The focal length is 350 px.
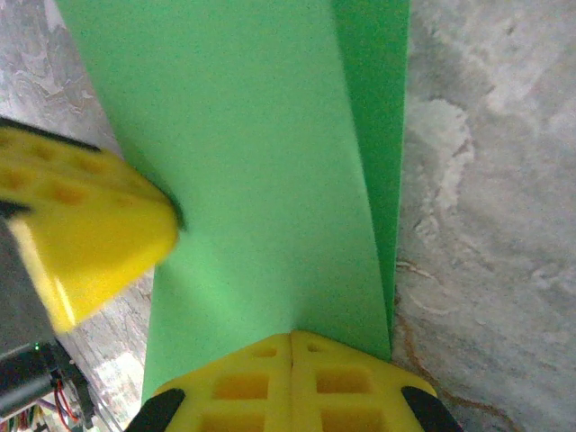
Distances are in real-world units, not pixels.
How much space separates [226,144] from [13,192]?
0.051m

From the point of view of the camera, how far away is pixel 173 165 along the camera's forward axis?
0.349ft

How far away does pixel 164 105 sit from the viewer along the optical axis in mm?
100

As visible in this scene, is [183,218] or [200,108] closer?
[200,108]

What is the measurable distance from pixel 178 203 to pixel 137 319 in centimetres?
10.1

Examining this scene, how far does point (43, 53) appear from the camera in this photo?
165mm

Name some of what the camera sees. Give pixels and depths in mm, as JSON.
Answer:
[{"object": "paper", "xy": [261, 153], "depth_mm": 79}]

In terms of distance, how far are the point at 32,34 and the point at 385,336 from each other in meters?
0.207

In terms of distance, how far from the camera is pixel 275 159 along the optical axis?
0.251 feet

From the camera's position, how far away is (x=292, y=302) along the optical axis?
3.44 inches

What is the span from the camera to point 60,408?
41.8 cm

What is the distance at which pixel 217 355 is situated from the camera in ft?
0.402

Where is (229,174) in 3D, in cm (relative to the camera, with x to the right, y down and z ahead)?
(-1.5, -1.1, 8.8)

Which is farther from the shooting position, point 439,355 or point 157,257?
point 157,257

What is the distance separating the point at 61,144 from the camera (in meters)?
0.110

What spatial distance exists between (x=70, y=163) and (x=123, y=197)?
0.078 ft

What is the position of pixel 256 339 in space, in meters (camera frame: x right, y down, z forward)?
(-0.009, 0.036, 0.103)
